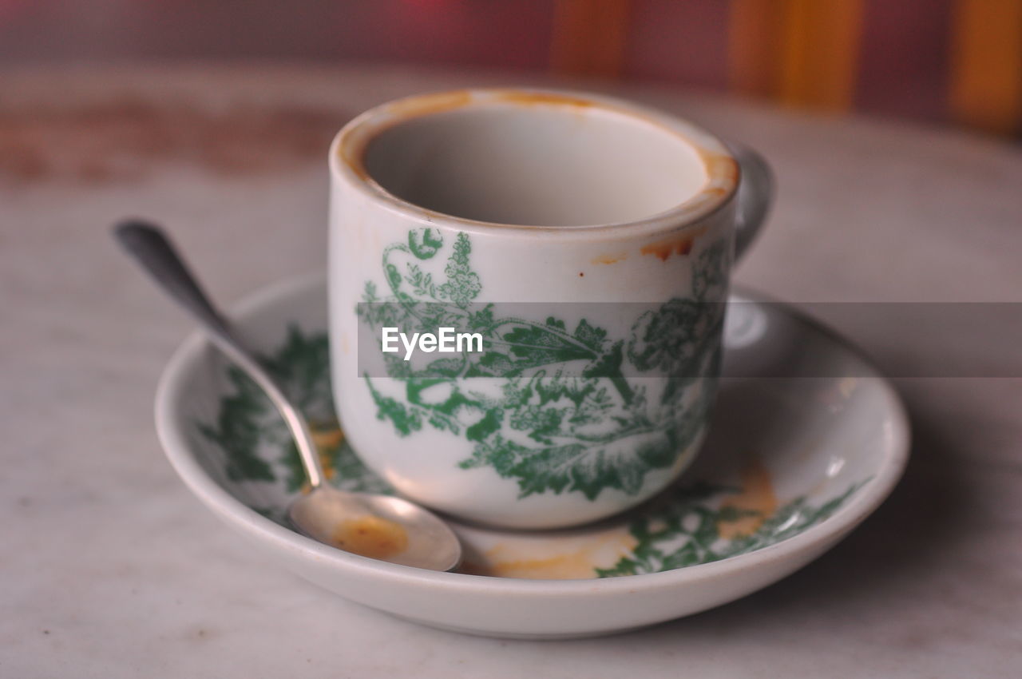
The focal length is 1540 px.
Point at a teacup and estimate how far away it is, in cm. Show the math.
Position in the image: (532, 298)
Endpoints: (464, 515), (596, 95)
Span in the image = sqrt((596 - 464)^2 + (515 - 95)^2) = 440 px
True span: about 8.2 cm
Distance = focal length * true span / span in the image = 1540 * 8.2 / 440 = 28.7 cm
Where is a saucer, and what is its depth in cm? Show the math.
Position in the image: (586, 572)
Endpoints: (177, 470), (893, 485)
Span in the image = sqrt((893 - 177)^2 + (485 - 470)^2) = 716 px
True span: about 14.2 cm
Distance = focal length * true span / span in the image = 1540 * 14.2 / 716 = 30.5 cm
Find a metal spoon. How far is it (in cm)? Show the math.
Position in the image: (323, 500)
Endpoints: (120, 224), (421, 568)
Span in the image = sqrt((421 - 120)^2 + (568 - 224)^2) = 457 px
True span: about 8.8 cm
Distance = focal length * true span / span in the image = 1540 * 8.8 / 457 = 29.7 cm
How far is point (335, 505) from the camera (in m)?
0.30
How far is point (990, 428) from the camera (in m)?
0.34
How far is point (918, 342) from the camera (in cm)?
38.5
